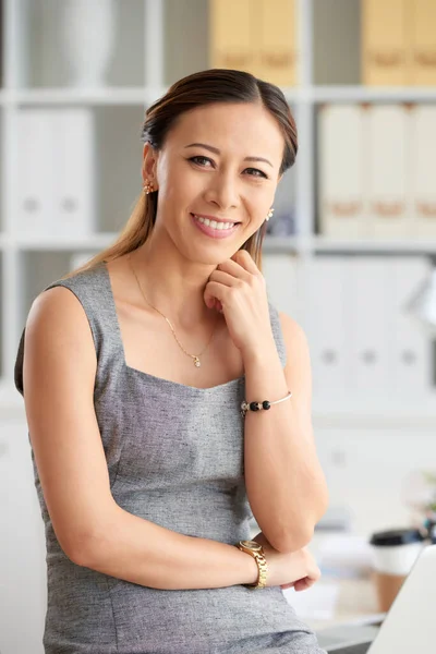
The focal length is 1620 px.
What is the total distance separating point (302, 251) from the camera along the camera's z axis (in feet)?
18.4

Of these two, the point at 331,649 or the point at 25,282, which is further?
the point at 25,282

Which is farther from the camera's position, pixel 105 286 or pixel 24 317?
pixel 24 317

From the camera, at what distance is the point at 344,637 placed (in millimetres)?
2372

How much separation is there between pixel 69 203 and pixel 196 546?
12.3 ft

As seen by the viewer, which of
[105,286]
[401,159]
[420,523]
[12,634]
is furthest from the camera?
[401,159]

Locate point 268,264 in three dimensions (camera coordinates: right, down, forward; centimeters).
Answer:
(17, -21, 549)

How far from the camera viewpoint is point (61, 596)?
2.04 m

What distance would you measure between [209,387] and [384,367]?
3315mm

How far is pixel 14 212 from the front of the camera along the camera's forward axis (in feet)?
18.6

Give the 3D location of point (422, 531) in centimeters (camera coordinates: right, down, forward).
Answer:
(37, 37, 294)

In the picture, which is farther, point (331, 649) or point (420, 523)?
point (420, 523)

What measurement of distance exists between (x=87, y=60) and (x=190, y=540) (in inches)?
156

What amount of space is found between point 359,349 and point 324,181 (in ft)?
1.92

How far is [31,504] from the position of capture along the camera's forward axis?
549 cm

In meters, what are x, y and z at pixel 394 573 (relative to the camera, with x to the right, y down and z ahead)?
(0.29, 0.40, 2.64)

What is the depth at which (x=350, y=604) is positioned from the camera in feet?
8.82

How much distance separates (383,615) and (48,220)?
11.0 feet

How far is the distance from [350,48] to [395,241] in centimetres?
87

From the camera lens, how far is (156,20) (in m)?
5.66

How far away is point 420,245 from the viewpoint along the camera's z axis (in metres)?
5.56

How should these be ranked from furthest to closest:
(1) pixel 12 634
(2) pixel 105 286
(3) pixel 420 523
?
1. (3) pixel 420 523
2. (1) pixel 12 634
3. (2) pixel 105 286

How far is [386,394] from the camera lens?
5.54 meters
